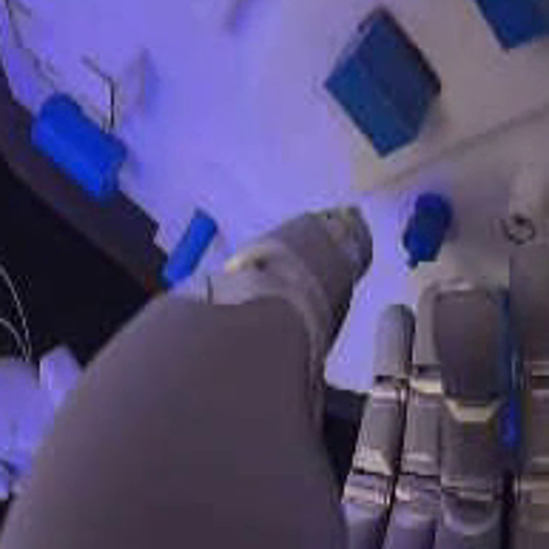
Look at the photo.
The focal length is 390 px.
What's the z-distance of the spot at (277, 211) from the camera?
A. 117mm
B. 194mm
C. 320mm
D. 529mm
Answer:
B
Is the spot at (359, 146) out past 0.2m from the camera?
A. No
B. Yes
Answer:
A
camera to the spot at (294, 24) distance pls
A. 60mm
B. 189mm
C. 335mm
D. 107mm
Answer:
D
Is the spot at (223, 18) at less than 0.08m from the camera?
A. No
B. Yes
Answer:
A
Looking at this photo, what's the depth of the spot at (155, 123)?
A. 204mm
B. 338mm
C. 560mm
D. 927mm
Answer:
A
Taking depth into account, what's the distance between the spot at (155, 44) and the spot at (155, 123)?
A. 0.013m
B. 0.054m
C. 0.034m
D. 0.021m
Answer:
B
